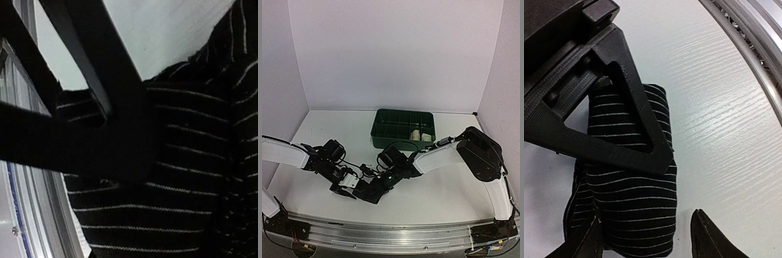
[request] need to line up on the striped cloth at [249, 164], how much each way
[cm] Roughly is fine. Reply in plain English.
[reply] 3 cm right and 4 cm up should do it.
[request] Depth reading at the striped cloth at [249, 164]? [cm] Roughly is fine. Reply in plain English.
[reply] About 6 cm.
